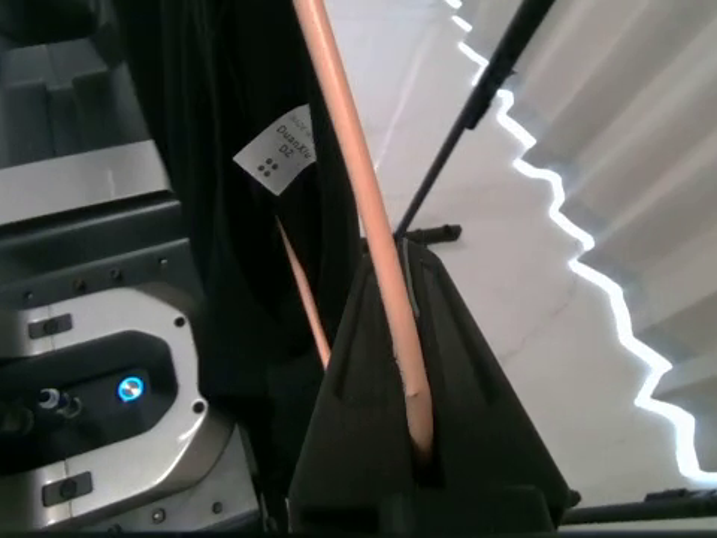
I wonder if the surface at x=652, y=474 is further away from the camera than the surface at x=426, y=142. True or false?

False

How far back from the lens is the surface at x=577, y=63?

Its depth is about 1.48 m.

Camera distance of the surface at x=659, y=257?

Looks like 1.38 m.

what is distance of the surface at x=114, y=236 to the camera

Looks like 0.35 m.

